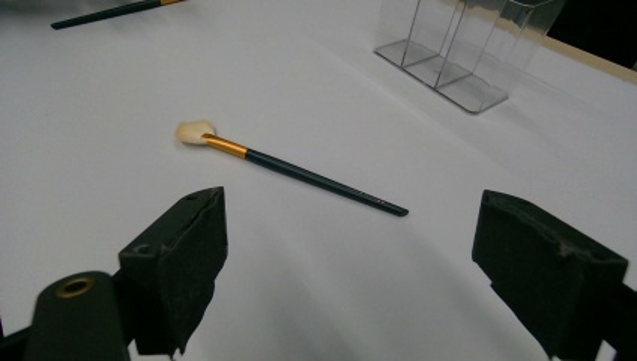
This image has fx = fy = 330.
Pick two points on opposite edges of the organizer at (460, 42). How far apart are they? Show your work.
Real size ≈ 12.7 cm
Edge pixels: (380, 56), (531, 56)
Size in the image = 531 − 380 = 151 px
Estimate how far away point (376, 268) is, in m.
0.17
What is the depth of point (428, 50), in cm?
27.6
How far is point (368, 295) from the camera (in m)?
0.16
